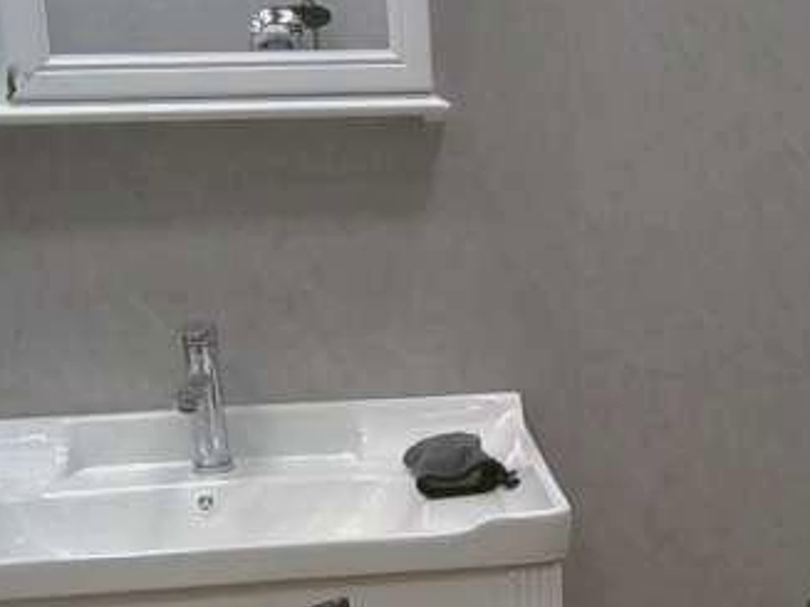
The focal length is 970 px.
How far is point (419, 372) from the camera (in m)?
1.326
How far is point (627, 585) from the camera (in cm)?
142.0
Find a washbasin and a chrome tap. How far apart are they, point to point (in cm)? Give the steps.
Washbasin: pixel (68, 506), depth: about 117.4 cm
Chrome tap: pixel (201, 400), depth: about 121.5 cm
Difference across the image: about 19.8 cm
Depth difference = 121.5 - 117.4 = 4.1 cm
Total distance = sqrt(difference across the image^2 + depth difference^2) = sqrt(19.8^2 + 4.1^2) = 20.2 cm
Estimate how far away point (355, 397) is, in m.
1.321
